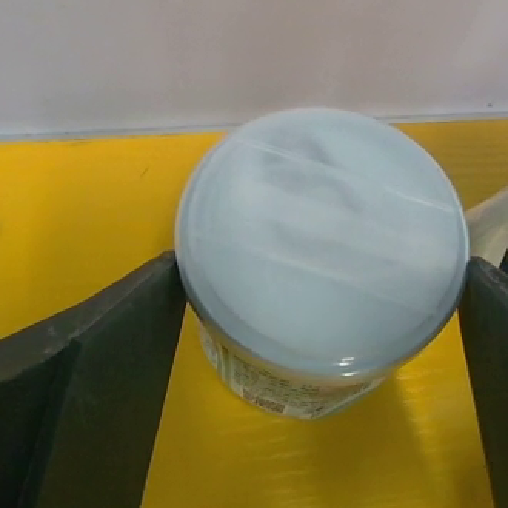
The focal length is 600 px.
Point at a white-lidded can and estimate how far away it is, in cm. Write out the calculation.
Location: (320, 227)
Edges: (190, 300), (460, 210)
Size in pixels = √((460 - 190)² + (300 - 210)²) = 285 px
True size ≈ 6.6 cm
Depth = focal length · true size / size in pixels = 600 · 6.6 / 285 = 13.9 cm
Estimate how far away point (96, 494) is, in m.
0.10
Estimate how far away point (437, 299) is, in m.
0.13
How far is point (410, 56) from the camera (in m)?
0.59
